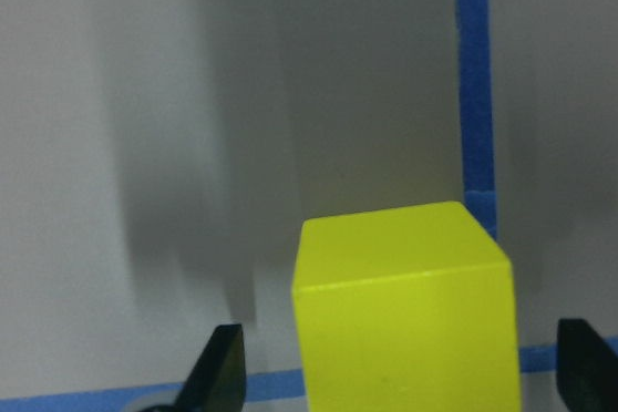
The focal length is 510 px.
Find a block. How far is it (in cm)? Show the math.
Location: (404, 291)
Edges: (296, 319), (514, 305)
Size in pixels = √((514 − 296)² + (319 − 305)²) = 218 px
Physical size ≈ 4.9 cm
Depth = focal length × physical size / size in pixels = 510 × 4.9 / 218 = 11.5 cm
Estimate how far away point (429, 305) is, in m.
0.115
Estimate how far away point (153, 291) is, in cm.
16.4
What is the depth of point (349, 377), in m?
0.117
